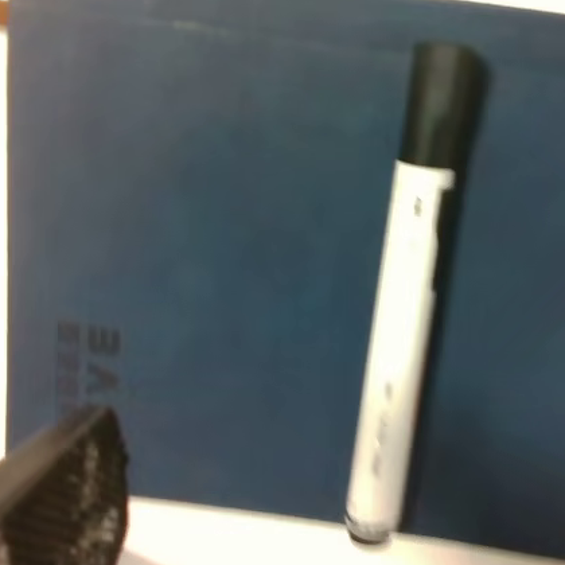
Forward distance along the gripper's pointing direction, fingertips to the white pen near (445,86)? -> It's 10.6 centimeters.
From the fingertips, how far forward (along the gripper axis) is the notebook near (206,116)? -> Estimated 12.2 centimeters.
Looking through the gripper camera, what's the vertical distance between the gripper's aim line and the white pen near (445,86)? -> It's 3.6 centimeters up.
